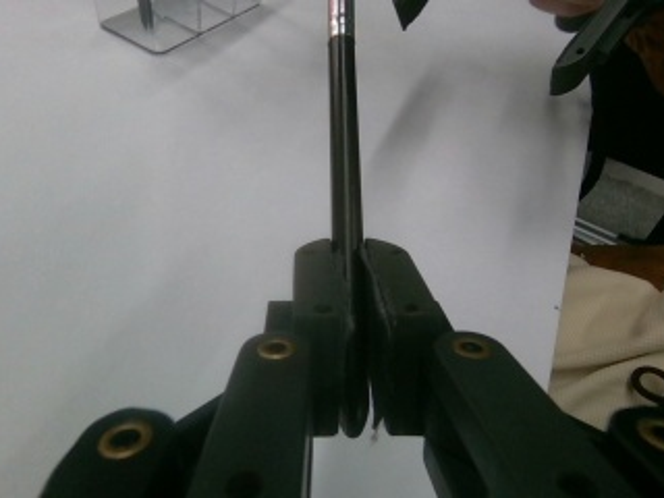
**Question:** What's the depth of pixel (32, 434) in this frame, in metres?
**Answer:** approx. 0.148 m

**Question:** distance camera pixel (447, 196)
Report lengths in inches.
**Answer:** approx. 10.9 in

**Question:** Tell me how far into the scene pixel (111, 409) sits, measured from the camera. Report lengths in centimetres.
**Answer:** approx. 15.9 cm

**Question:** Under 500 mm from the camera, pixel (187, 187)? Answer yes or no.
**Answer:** yes

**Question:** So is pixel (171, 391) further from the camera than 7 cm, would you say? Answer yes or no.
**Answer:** yes

